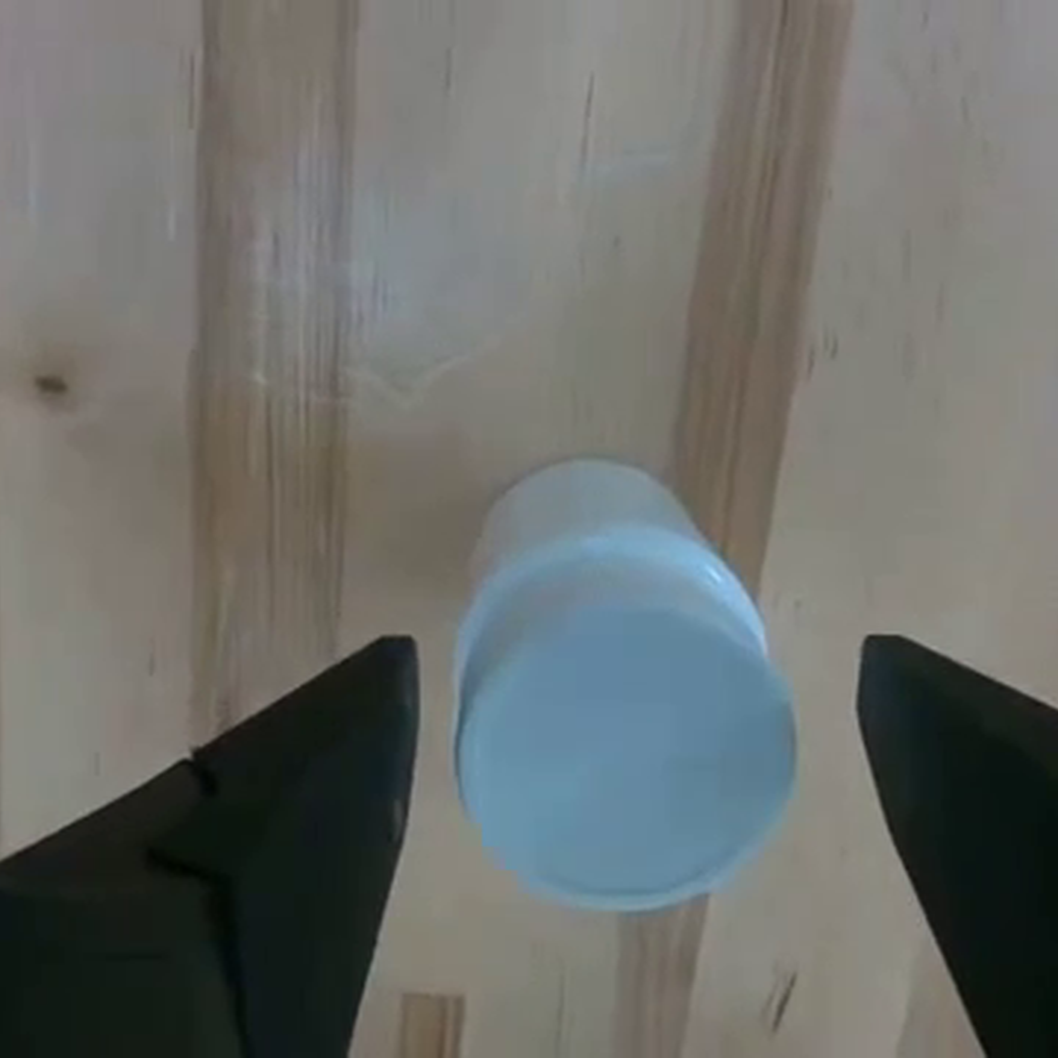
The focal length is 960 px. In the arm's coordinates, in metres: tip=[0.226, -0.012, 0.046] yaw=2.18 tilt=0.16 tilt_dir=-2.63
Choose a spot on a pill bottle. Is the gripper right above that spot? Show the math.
Pill bottle: at (618, 718)
Going straight down, the gripper lands at: (659, 690)
Offset right in the picture ≈ -0.006 m
Offset up in the picture ≈ 0.002 m
Picture right, in the arm's axes = (cos(yaw), sin(yaw)) = (cos(2.18), sin(2.18)) = (-0.572, 0.820)
Picture up, in the arm's axes = (-sin(yaw), cos(yaw)) = (-0.820, -0.572)
Move = offset right × picture right + offset up × picture up = -0.006 × (-0.572, 0.820) + 0.002 × (-0.820, -0.572) = (0.002, -0.006) m
Goal = tip + move = (0.226, -0.012) + (0.002, -0.006) = (0.228, -0.018) m
Distance to move = √(0.002² + (-0.006)²) = 0.006 m
Lined up (within 0.02 m)? 0.006 < 0.02, so yes
